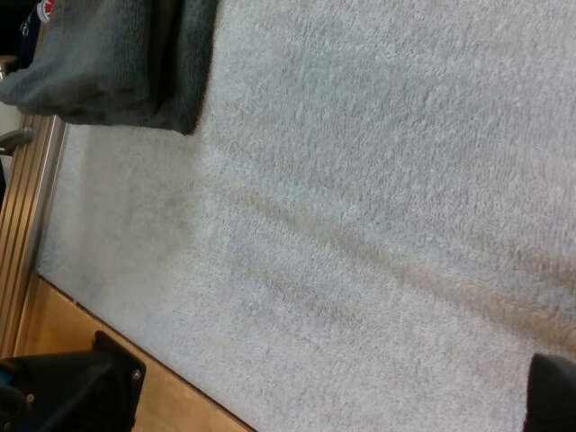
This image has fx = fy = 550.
the towel seen at (109, 63) z-depth (inches): 15.7
farther of the surface at (452, 106) and the surface at (206, 143): surface at (206, 143)
nearest pick (the surface at (125, 342), the surface at (382, 307)): surface at (382, 307)
